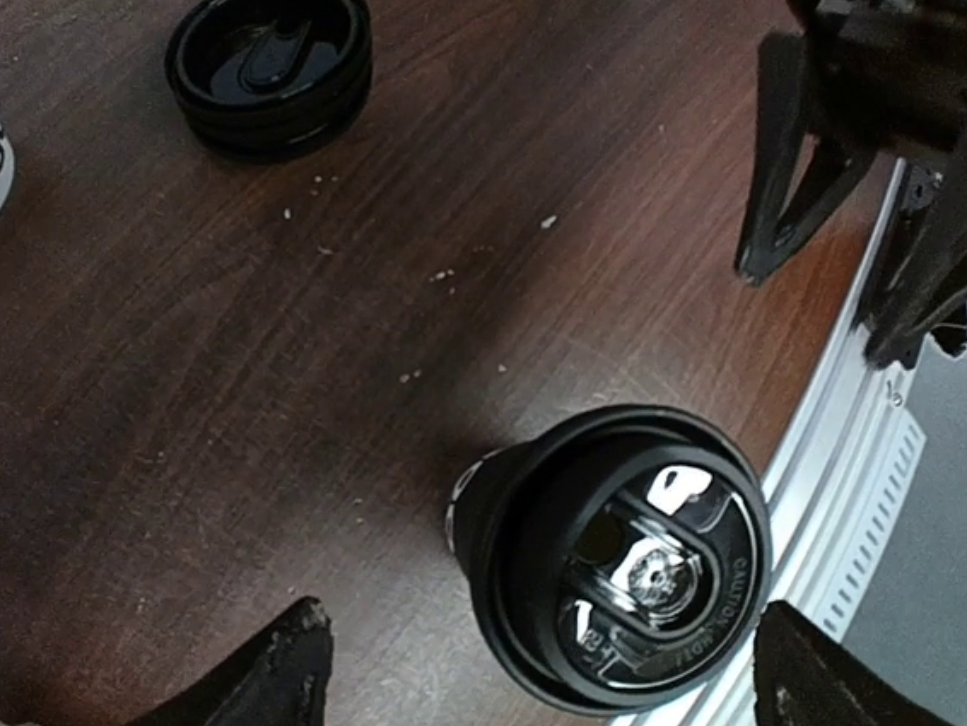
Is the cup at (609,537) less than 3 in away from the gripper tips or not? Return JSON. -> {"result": true}
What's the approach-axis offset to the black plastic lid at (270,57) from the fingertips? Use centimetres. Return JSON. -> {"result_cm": 17.8}
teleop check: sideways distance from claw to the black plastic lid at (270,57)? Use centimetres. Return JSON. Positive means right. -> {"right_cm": -11.9}
